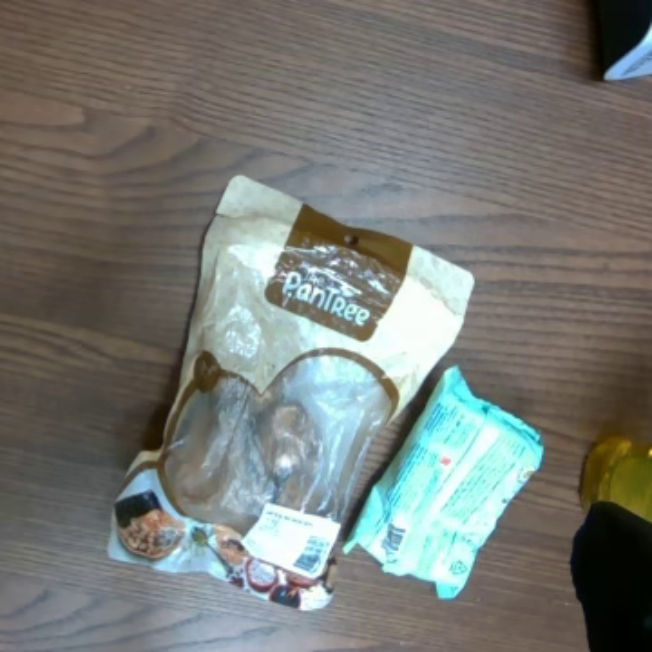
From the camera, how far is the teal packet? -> 339 millimetres
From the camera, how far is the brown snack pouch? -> 337 millimetres
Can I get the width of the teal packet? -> 70 millimetres
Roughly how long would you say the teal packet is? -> 116 millimetres
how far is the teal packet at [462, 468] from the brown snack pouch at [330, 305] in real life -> 121 millimetres
